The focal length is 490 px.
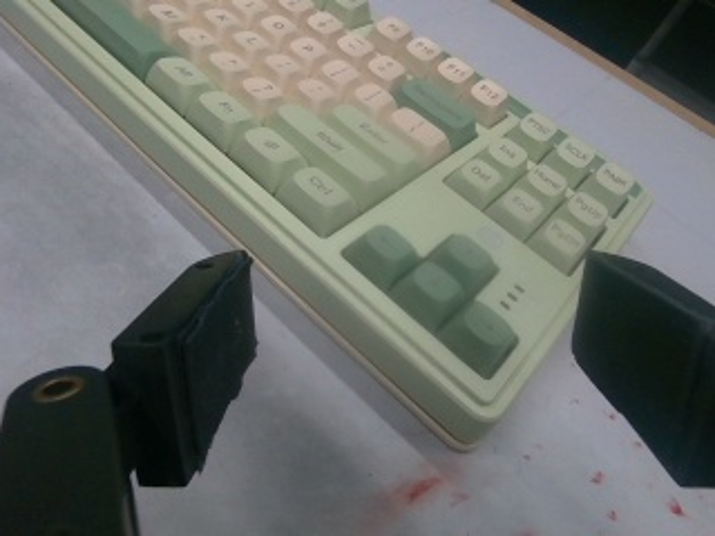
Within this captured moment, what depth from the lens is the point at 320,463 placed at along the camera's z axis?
0.130m

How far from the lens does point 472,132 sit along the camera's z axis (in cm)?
20.0

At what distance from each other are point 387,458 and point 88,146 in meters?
0.151

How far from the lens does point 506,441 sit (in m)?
0.149

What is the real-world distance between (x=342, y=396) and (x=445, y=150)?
0.104 meters

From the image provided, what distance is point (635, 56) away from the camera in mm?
1382

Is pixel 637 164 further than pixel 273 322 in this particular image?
Yes

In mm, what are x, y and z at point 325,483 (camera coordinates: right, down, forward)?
(-8, 56, 127)

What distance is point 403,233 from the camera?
0.162 meters

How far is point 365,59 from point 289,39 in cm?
3.4

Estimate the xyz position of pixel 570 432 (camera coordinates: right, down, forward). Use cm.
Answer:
(7.0, 5.4, 15.7)

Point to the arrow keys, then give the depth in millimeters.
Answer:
(430, 282), 142 millimeters

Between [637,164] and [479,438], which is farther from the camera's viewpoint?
[637,164]

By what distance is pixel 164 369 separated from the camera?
0.216ft

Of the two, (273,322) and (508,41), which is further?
(508,41)

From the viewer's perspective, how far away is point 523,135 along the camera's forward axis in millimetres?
201

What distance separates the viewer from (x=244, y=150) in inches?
6.39

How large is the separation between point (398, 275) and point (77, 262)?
9.7 centimetres
